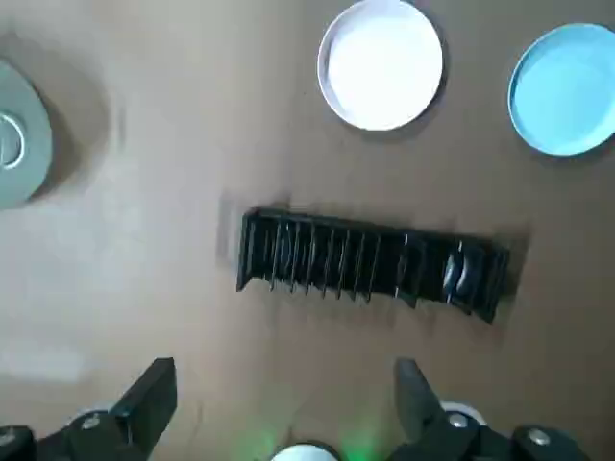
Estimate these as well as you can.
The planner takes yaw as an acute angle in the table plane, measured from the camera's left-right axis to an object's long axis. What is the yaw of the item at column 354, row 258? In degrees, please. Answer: 7
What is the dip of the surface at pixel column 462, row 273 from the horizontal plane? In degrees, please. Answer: 28
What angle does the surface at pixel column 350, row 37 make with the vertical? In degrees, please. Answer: 88
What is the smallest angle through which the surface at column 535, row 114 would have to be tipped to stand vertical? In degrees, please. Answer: 89
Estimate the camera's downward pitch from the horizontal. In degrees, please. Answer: 79
